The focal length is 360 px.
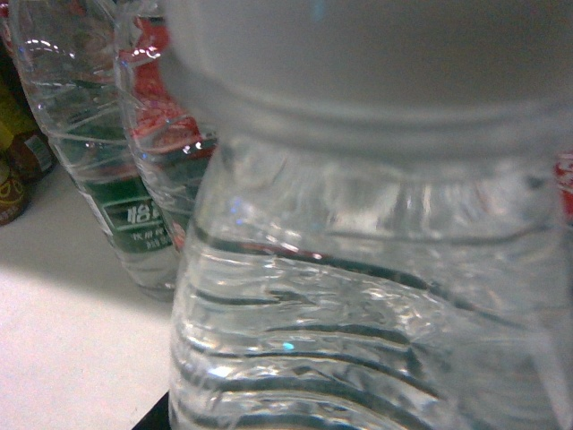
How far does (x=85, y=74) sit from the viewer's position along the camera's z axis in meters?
0.159

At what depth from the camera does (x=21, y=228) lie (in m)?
0.334

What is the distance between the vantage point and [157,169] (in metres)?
0.152

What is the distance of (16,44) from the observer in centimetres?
15.5

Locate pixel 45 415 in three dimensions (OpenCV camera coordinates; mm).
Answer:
(-149, 116, 214)

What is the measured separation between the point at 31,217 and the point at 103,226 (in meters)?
0.194

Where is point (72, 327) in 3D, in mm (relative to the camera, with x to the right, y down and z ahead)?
(-159, 76, 257)

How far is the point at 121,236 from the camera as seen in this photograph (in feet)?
0.693

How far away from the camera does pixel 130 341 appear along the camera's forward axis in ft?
0.808

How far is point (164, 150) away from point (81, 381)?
175mm

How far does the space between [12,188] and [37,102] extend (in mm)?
220

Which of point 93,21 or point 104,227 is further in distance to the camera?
point 104,227

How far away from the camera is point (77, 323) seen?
0.260 meters

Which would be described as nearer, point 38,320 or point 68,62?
point 68,62

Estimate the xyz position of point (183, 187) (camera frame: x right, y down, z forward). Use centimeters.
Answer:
(-4.8, -1.6, 15.7)

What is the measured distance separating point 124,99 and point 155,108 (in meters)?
0.014

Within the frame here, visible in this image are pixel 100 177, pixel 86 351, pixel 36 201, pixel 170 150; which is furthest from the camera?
pixel 36 201

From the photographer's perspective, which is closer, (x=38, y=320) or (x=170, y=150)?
(x=170, y=150)

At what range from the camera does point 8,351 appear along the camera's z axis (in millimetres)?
247

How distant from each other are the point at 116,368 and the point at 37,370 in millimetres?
54

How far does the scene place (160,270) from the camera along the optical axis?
0.240 m

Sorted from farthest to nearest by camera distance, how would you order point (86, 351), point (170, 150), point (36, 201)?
point (36, 201)
point (86, 351)
point (170, 150)

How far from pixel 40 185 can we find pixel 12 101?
0.085m
